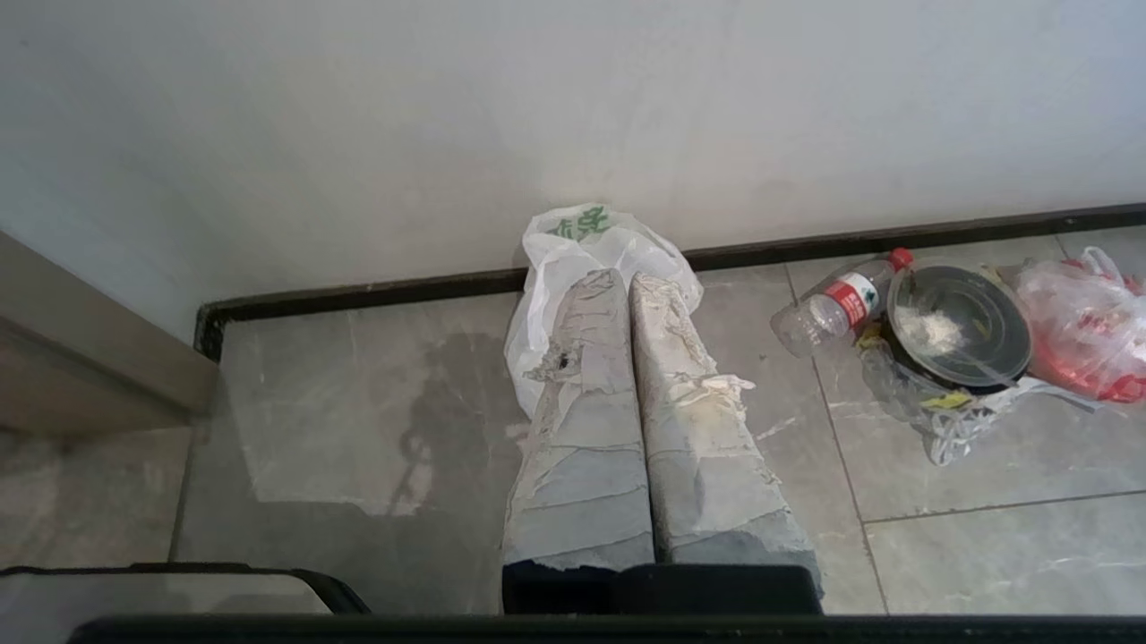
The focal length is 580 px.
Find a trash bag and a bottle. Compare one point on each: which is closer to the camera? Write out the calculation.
Trash bag: at (559, 247), depth ≈ 58.3 cm
Bottle: at (813, 320), depth ≈ 79.4 cm
Comparison: 58.3 < 79.4
Closer to the camera: trash bag
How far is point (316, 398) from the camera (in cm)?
76.1
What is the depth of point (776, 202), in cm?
72.7
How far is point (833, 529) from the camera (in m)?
0.677
